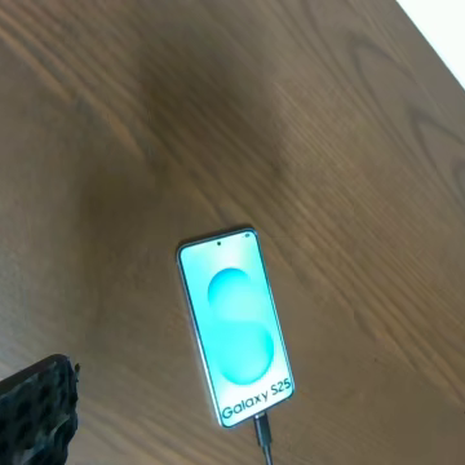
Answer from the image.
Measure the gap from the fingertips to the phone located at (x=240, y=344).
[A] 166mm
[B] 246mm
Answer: B
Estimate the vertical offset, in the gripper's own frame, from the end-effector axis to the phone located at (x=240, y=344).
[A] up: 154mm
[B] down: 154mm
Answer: B
